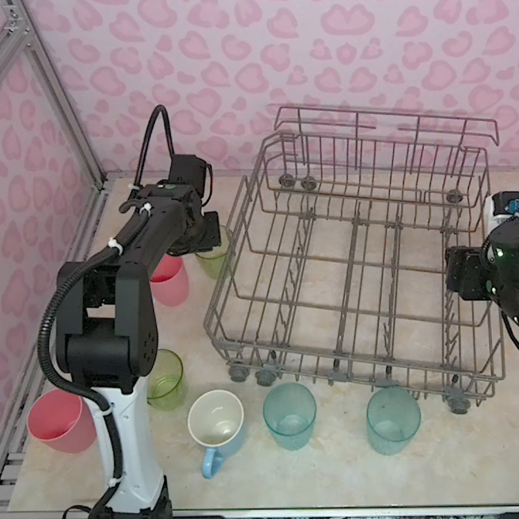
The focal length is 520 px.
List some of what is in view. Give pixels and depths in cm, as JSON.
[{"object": "white blue ceramic mug", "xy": [212, 412], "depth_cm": 78.1}]
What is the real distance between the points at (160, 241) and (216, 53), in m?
0.511
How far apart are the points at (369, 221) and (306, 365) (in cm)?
33.4
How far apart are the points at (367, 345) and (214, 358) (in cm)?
27.7
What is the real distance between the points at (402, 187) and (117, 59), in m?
0.647
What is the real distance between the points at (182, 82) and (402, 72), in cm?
45.7
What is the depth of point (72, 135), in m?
1.139
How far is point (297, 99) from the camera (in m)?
1.113
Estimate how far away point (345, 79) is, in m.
1.079
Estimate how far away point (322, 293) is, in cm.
102.2
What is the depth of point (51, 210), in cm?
109.3
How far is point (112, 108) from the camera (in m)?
1.124
